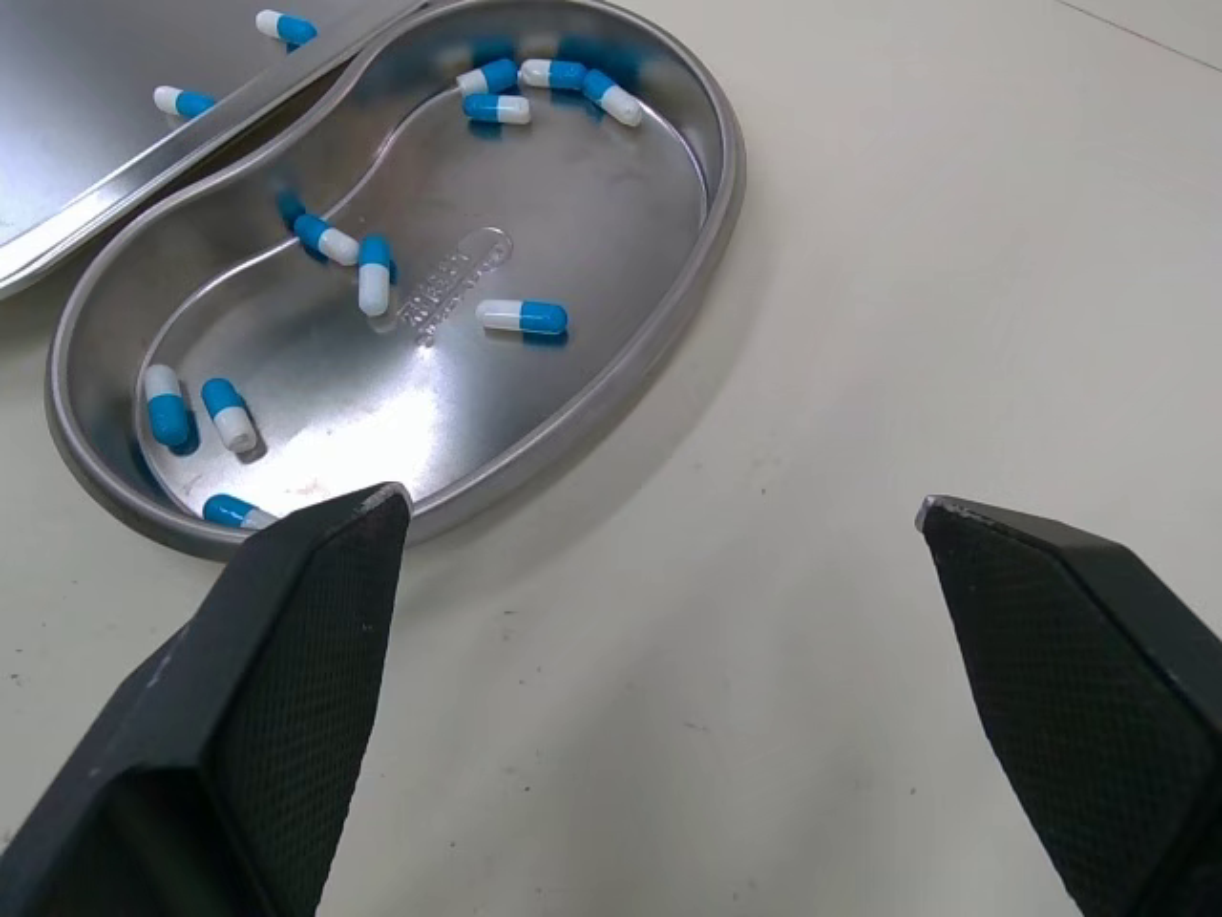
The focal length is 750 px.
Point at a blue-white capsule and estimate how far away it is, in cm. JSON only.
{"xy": [527, 316], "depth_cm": 17.9}
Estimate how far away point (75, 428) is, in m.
0.15
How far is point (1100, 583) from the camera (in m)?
0.07
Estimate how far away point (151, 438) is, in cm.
16.6
